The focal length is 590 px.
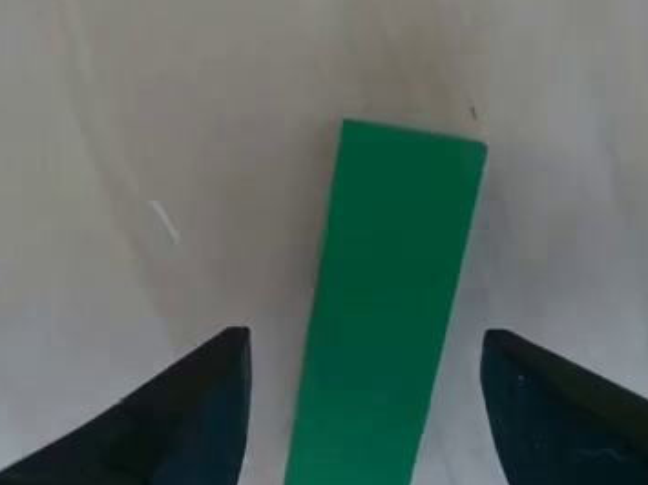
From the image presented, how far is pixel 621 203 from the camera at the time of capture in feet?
0.374

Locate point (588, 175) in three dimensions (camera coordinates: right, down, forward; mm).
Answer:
(50, -13, 113)

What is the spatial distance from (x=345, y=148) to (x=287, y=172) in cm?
1.8

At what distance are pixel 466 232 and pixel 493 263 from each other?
0.060ft

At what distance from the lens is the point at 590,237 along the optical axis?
11.6 centimetres

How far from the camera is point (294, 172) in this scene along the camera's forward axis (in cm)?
11.6

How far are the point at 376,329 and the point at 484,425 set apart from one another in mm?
38

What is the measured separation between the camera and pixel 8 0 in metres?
0.111

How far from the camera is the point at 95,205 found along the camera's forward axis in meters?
0.120

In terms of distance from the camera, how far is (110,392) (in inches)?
5.12

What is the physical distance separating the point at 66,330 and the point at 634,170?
0.120 meters

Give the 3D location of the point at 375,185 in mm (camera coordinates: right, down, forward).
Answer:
(9, -10, 103)

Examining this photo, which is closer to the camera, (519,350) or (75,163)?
(519,350)

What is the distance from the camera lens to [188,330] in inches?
4.93

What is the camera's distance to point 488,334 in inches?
4.17

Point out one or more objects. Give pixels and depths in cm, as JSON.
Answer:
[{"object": "long green block", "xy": [389, 312], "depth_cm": 10.9}]
